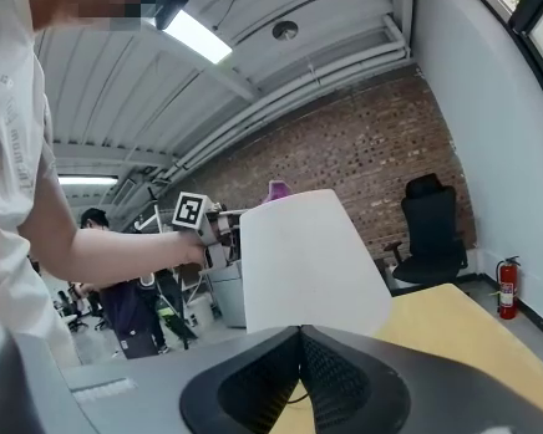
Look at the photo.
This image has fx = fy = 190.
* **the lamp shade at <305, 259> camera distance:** 0.6ft.
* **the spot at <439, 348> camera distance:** 0.8ft.
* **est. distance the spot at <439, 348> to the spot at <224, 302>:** 7.9ft.
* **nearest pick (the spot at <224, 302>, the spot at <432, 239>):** The spot at <432, 239>.
